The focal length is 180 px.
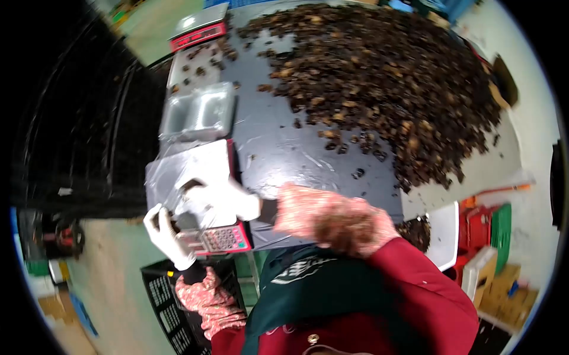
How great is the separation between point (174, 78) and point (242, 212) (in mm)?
741

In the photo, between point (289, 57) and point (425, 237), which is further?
point (425, 237)

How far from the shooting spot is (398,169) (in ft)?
1.644

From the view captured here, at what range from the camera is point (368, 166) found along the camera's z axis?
520 mm

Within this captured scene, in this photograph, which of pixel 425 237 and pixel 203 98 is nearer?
pixel 203 98

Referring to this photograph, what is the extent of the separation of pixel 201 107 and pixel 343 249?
57.1 centimetres

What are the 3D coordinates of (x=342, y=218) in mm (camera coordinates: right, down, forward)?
(93, 55, 292)

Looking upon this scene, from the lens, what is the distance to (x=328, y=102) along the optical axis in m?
0.518

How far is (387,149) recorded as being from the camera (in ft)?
1.711

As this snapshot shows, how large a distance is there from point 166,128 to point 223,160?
1.000ft

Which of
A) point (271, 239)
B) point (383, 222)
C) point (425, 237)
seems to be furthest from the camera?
point (425, 237)

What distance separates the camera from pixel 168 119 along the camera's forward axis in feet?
1.667

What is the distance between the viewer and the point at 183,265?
0.953 ft

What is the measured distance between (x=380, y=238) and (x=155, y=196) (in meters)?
0.558

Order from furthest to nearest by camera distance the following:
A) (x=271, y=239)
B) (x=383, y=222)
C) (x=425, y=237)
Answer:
(x=425, y=237) → (x=271, y=239) → (x=383, y=222)

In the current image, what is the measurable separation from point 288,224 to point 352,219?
109mm

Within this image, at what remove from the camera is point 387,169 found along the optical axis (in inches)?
20.33

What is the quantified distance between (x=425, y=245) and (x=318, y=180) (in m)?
0.931

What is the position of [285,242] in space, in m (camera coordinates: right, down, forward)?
(-0.007, 0.168, 0.514)

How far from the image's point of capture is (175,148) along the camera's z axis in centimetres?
43.1

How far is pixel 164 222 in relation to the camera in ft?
0.933

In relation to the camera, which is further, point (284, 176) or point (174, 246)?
point (284, 176)

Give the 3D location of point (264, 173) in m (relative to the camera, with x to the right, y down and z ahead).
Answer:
(-0.069, -0.035, 0.533)
